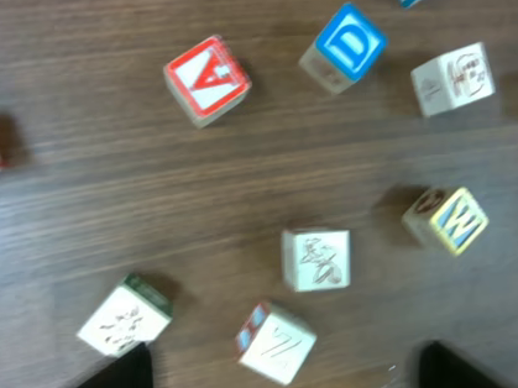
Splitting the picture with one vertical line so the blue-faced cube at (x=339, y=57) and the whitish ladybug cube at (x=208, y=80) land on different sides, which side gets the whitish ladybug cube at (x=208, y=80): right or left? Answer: left
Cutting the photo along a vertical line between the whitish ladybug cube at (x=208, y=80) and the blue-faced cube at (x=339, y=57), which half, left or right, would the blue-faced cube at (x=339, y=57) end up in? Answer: right
